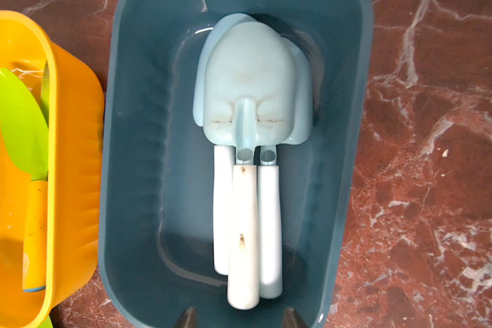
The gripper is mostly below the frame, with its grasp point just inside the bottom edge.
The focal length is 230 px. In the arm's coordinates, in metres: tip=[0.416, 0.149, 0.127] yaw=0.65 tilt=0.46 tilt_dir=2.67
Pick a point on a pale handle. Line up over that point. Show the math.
Pale handle: at (244, 255)
Going straight down, the gripper lands at: (265, 246)
Gap right in the image ≈ -0.014 m
Gap up in the image ≈ -0.002 m
Image right, in the arm's axes = (cos(yaw), sin(yaw)) = (cos(0.65), sin(0.65)) = (0.796, 0.605)
Image up, in the arm's axes = (-sin(yaw), cos(yaw)) = (-0.605, 0.796)
Move = gap right × image right + gap up × image up = -0.014 × (0.796, 0.605) + (-0.002) × (-0.605, 0.796) = (-0.010, -0.010) m
Goal = tip + move = (0.416, 0.149) + (-0.010, -0.010) = (0.406, 0.139) m
Length of the move = √((-0.010)² + (-0.010)²) = 0.014 m
Lined up already (within 0.02 m)? 0.014 < 0.02, so yes
